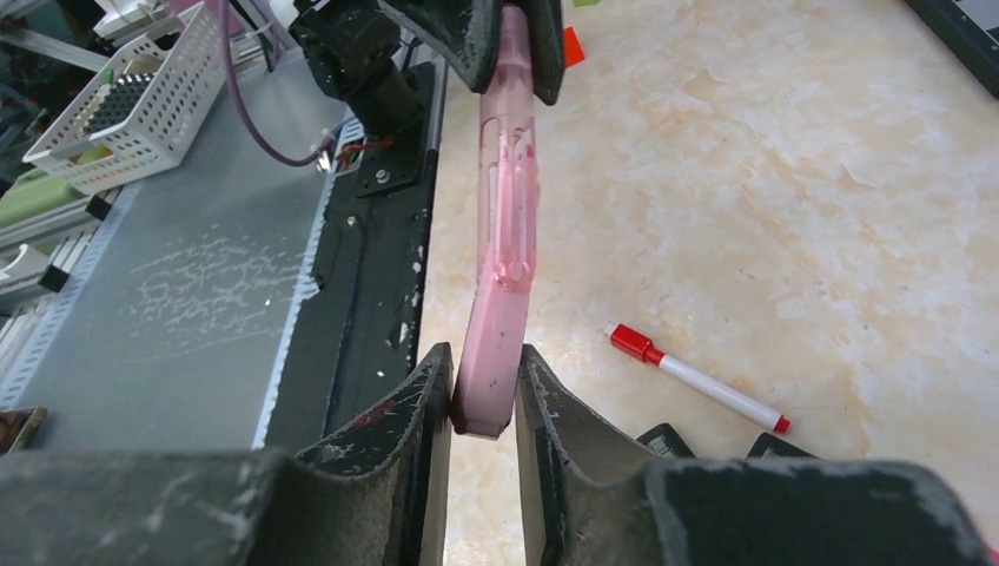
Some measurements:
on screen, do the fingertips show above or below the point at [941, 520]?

above

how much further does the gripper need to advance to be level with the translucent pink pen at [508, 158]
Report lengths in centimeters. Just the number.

2.8

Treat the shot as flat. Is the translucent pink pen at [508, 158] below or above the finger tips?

above

